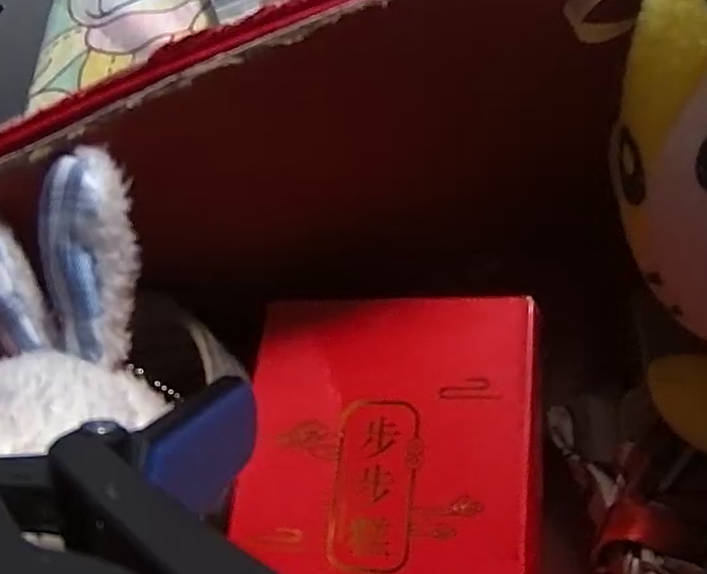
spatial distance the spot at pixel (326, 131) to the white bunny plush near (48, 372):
0.087 m
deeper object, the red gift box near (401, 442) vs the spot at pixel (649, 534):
The red gift box near (401, 442)
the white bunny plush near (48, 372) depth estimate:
0.152 m
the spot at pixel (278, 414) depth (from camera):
0.209 m
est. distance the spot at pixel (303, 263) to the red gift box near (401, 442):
0.060 m
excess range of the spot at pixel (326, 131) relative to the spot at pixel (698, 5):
0.062 m
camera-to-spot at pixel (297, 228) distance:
0.207 m
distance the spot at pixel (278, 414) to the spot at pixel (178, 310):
0.041 m
